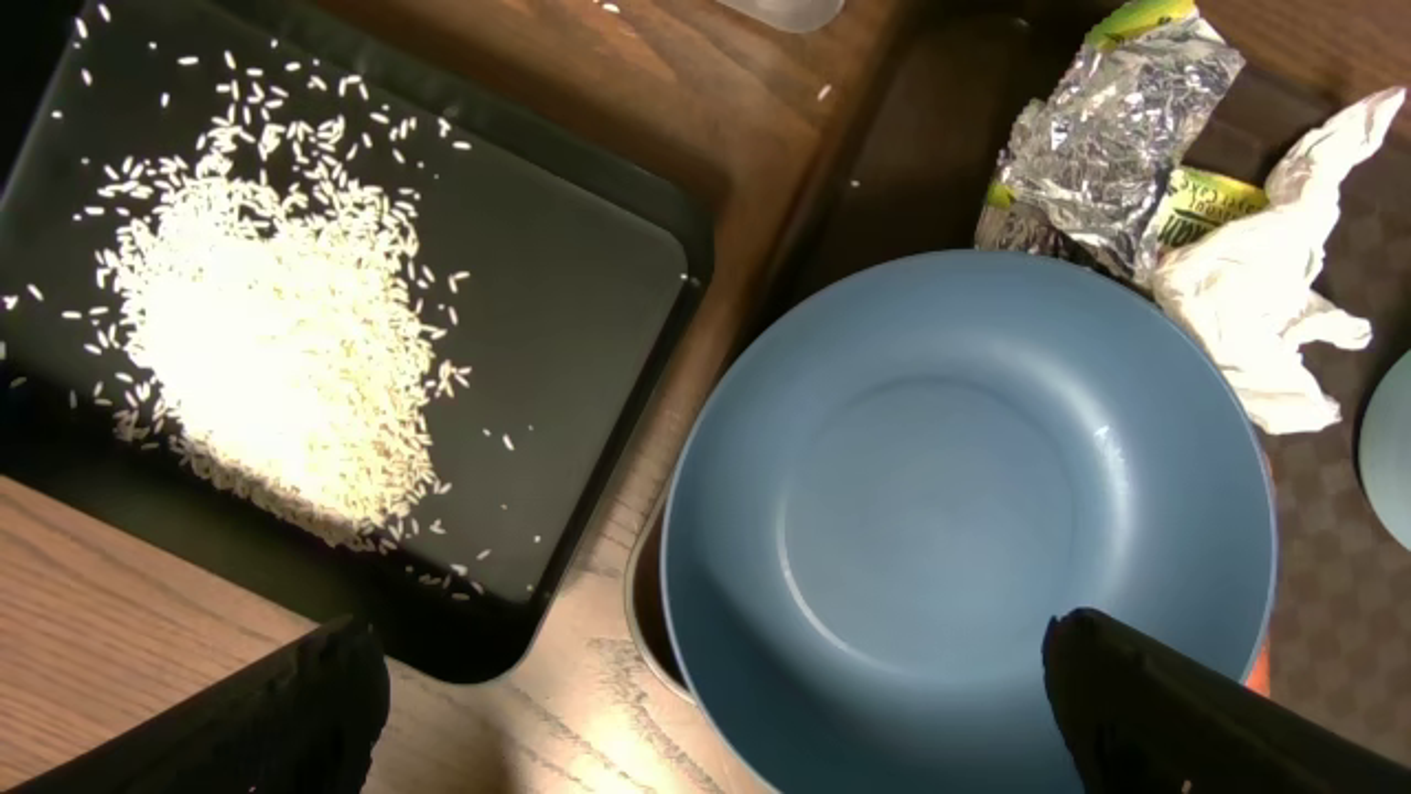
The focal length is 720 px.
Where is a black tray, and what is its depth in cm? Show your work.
Position in the image: (576, 234)
Endpoints: (171, 550), (402, 54)
Size in the image = √((402 − 171)² + (550 − 54)²) = 547 px
Actual size ≈ 19.9 cm
Distance = focal length × actual size / size in the image = 720 × 19.9 / 547 = 26.2 cm
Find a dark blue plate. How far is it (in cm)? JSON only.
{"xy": [973, 464], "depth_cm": 27.7}
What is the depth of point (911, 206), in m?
0.273
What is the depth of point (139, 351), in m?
0.273
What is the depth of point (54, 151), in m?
0.268
